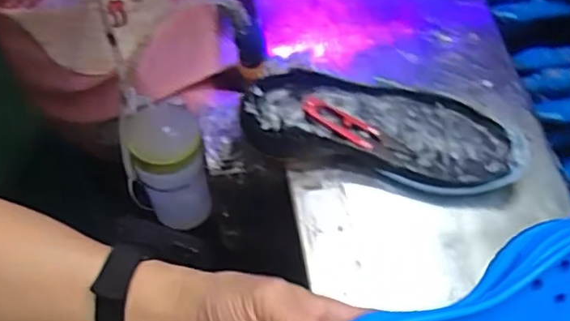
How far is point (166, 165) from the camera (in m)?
0.617
